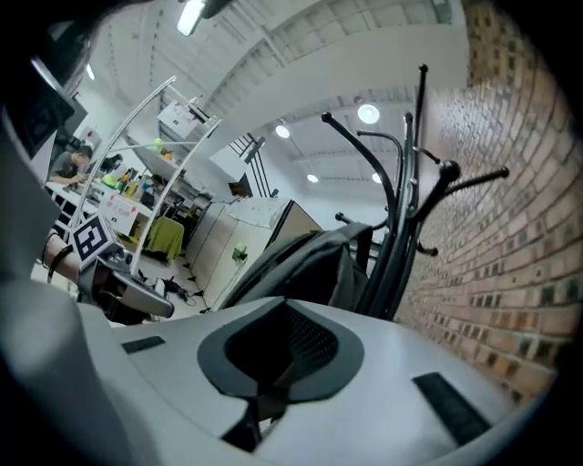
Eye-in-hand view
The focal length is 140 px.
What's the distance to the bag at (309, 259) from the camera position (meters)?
Approximately 0.17 m
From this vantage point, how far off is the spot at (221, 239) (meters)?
Approximately 2.15 m
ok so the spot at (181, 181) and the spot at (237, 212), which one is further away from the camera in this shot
The spot at (181, 181)
